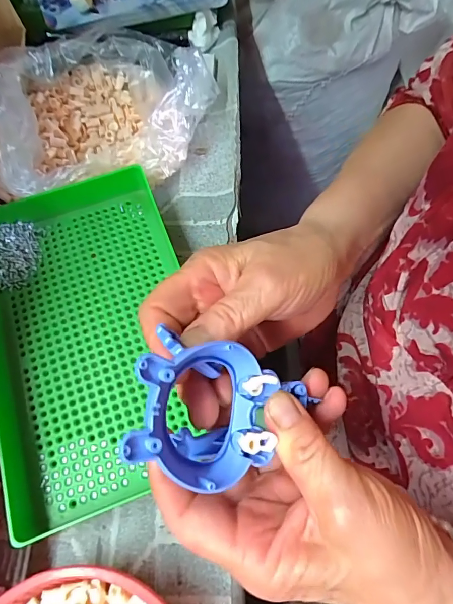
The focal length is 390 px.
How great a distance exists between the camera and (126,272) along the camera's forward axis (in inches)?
12.55

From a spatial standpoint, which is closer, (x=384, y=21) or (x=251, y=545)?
(x=251, y=545)

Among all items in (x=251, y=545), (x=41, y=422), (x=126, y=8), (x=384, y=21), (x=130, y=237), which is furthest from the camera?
(x=384, y=21)

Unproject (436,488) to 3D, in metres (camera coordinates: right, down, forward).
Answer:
(0.133, 0.118, 0.254)

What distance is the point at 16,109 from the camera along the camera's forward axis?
0.302m

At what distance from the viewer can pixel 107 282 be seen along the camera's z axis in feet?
1.033

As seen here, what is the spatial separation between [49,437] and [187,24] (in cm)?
43.1

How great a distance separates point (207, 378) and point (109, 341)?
0.437 ft

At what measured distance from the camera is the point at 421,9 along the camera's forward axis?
0.532 meters

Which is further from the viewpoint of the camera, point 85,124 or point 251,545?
point 85,124

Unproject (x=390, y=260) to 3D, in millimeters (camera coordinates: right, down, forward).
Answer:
(108, -28, 261)

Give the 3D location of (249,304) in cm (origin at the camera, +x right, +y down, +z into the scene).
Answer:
(1.1, 0.1, 18.9)

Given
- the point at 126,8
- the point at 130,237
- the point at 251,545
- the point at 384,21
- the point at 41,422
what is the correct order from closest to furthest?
the point at 251,545, the point at 41,422, the point at 130,237, the point at 126,8, the point at 384,21

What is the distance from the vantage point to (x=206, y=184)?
368 millimetres

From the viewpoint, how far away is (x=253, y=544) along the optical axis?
165 mm

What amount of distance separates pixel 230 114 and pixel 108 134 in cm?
12.2

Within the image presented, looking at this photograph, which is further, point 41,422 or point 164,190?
point 164,190

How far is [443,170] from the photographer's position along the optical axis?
0.754 ft

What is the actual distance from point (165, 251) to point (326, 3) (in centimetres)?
43.9

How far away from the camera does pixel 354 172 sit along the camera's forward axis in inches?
11.38

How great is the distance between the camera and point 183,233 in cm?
34.8

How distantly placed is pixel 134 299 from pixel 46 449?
122 millimetres

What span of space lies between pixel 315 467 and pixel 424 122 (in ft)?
0.857
